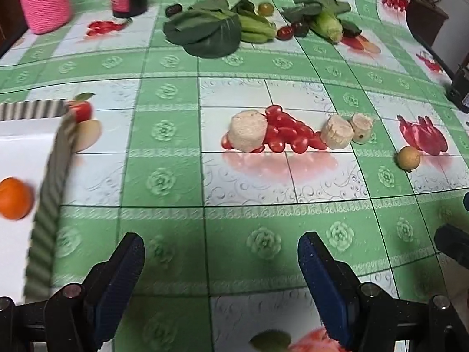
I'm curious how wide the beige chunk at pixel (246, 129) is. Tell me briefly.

About 0.028 metres.

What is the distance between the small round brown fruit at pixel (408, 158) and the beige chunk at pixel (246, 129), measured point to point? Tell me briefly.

Somewhere around 0.155 metres.

